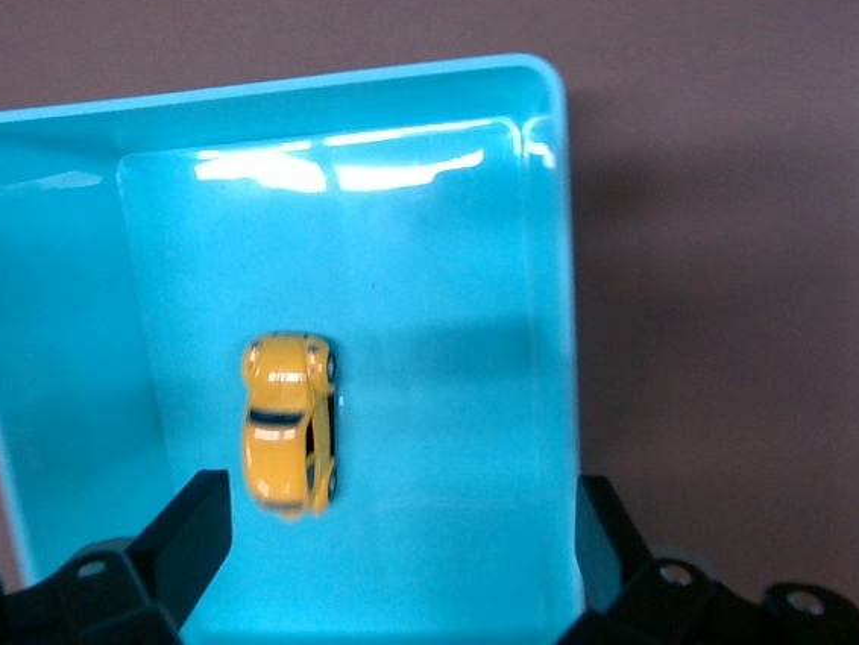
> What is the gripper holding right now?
The gripper isn't holding anything.
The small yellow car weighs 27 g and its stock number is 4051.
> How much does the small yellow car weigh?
27 g
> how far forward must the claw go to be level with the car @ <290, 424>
0.138m.
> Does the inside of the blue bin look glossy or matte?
Glossy, with bright reflections
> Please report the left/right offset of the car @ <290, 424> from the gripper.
Left: 0.068m.
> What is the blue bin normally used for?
Storing or carrying things
